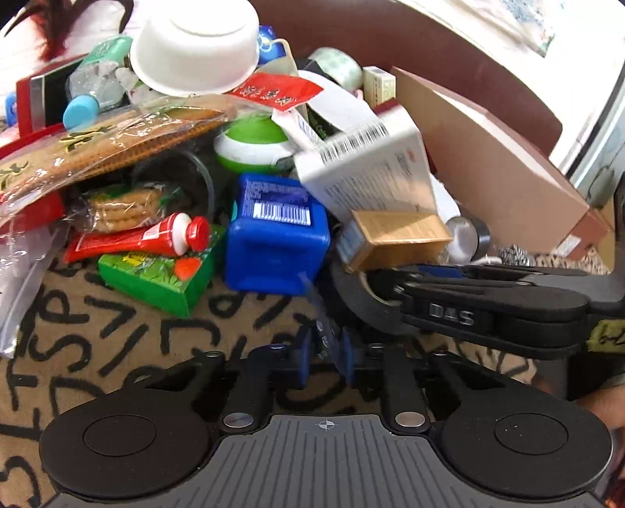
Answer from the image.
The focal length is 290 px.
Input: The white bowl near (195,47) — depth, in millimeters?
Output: Around 147 millimeters.
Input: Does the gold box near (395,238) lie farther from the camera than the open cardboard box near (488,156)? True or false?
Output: False.
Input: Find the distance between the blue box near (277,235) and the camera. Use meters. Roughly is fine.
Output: Around 0.15 meters.
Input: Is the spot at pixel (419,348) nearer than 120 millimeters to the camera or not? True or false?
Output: False.
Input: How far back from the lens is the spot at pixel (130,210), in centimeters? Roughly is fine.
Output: Around 13 centimeters.
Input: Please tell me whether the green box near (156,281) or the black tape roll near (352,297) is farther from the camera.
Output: The black tape roll.
